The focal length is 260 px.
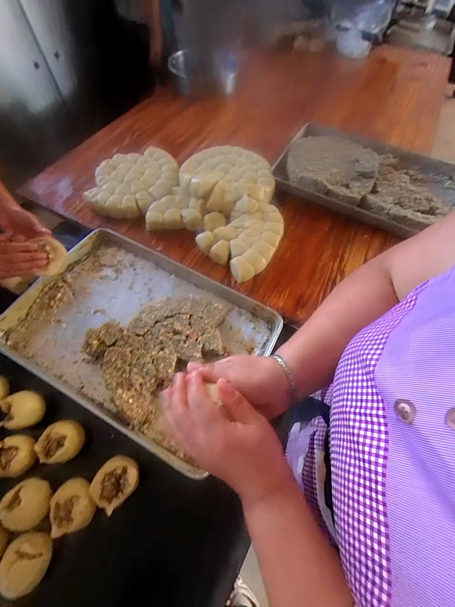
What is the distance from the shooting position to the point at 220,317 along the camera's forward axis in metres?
0.646

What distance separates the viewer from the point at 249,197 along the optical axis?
77.0cm

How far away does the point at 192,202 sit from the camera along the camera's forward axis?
796 millimetres

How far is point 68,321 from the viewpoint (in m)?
0.673

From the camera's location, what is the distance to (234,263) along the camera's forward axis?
0.700m

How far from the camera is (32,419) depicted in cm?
54.2

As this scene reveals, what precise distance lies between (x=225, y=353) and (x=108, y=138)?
1.123 meters

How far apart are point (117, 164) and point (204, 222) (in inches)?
14.86

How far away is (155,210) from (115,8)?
1607mm

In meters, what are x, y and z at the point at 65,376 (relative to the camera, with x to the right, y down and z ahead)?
(-0.376, 0.170, 0.604)

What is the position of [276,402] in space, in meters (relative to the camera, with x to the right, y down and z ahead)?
(0.055, 0.114, 0.298)

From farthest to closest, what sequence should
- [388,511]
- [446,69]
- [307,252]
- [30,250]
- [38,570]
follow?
[446,69]
[307,252]
[30,250]
[38,570]
[388,511]

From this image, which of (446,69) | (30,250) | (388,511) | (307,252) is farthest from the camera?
(446,69)

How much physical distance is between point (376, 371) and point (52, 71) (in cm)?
251.3

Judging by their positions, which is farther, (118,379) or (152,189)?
(152,189)

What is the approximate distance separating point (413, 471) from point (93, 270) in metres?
0.783

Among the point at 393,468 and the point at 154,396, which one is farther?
the point at 154,396

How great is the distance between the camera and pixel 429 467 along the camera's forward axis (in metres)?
0.164

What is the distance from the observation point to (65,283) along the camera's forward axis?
0.716 meters

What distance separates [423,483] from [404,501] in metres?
0.019

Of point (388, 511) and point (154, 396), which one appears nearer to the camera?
point (388, 511)

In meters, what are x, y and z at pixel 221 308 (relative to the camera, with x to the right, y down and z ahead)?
(-0.016, 0.014, 0.650)

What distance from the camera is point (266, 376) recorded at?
0.969 ft
